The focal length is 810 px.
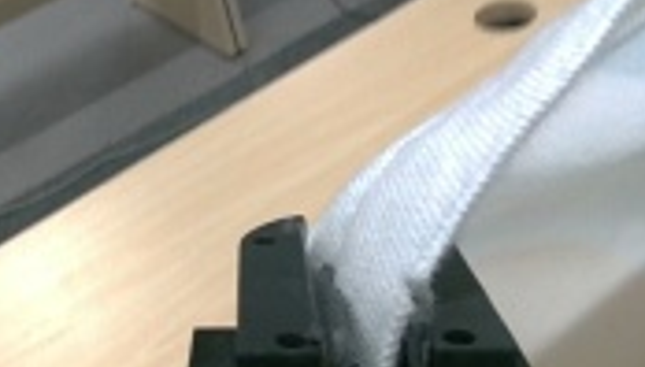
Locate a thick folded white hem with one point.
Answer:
(379, 339)

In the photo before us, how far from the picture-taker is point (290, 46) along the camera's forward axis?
200.9 cm

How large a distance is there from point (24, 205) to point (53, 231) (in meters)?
1.24

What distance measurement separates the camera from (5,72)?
85.72 inches

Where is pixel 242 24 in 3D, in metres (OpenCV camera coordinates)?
(-0.208, -0.408, 2.089)

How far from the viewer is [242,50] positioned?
2032 millimetres

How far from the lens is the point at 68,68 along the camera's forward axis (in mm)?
2130

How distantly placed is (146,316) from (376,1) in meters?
1.73

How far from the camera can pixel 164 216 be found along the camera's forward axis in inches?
21.24

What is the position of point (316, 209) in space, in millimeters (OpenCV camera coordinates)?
(-4, 17, 520)

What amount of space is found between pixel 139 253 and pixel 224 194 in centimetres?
7.1

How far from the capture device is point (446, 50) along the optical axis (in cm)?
63.8

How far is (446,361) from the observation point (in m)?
0.08

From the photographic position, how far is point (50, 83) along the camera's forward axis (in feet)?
6.84
